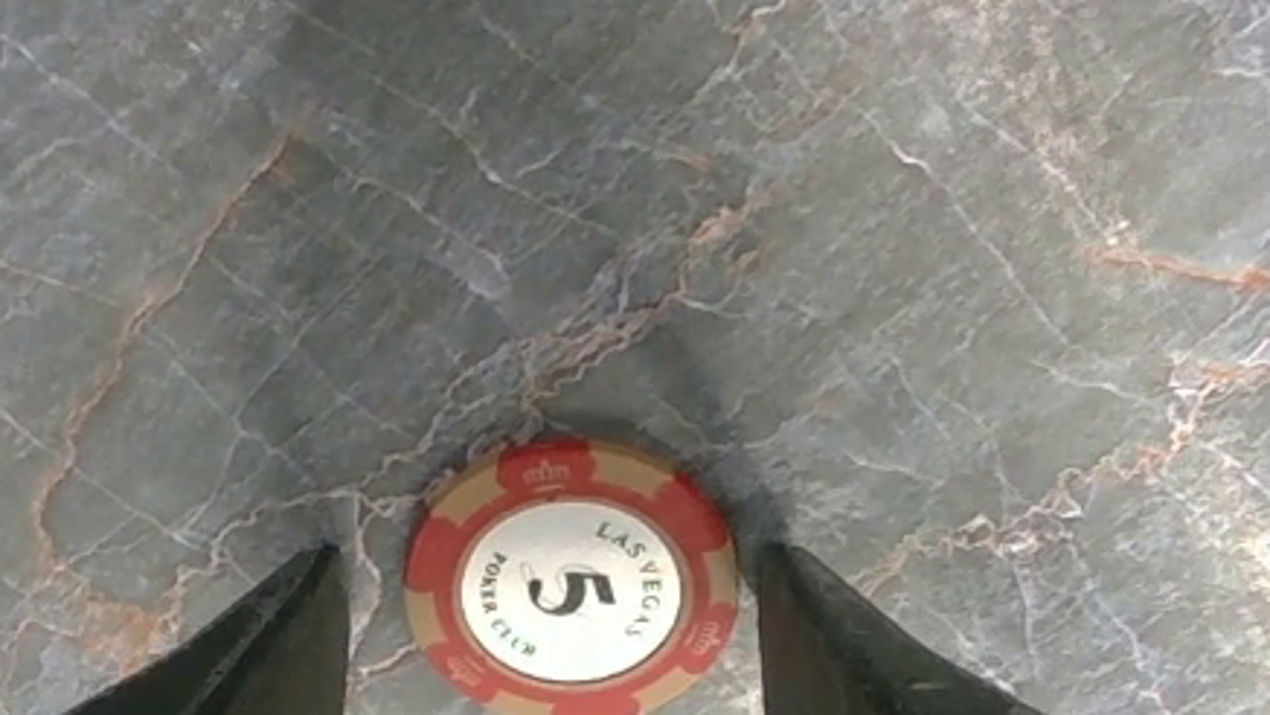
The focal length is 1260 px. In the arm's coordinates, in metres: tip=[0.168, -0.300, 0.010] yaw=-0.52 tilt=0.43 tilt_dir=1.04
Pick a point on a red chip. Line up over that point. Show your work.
Red chip: at (571, 571)
Going straight down, the gripper lands at: (552, 580)
Error right in the image ≈ 0.002 m
Error up in the image ≈ 0.003 m
Image right, in the arm's axes = (cos(yaw), sin(yaw)) = (cos(-0.52), sin(-0.52)) = (0.868, -0.497)
Image up, in the arm's axes = (-sin(yaw), cos(yaw)) = (0.497, 0.868)
Move = error right * image right + error up * image up = 0.002 * (0.868, -0.497) + 0.003 * (0.497, 0.868) = (0.003, 0.002) m
Target = tip + move = (0.168, -0.300) + (0.003, 0.002) = (0.171, -0.298) m
Distance to move = sqrt(0.003^2 + 0.002^2) = 0.004 m
Already lined up (within 0.02 m)? 0.004 < 0.02, so yes
